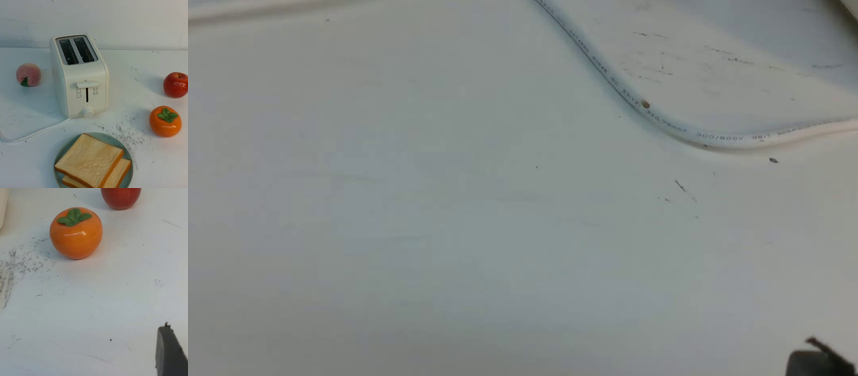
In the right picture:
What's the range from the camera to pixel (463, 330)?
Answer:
Looks like 8.7 in.
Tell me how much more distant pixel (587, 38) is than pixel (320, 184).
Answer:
Around 4.5 in, I think.
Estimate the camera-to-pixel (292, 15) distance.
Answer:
The depth is 12.5 in.
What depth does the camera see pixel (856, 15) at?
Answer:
Approximately 17.6 in.
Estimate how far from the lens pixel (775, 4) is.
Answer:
It's 18.0 in away.
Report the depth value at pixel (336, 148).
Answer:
The depth is 10.5 in.
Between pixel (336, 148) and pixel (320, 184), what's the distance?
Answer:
roughly 0.8 in
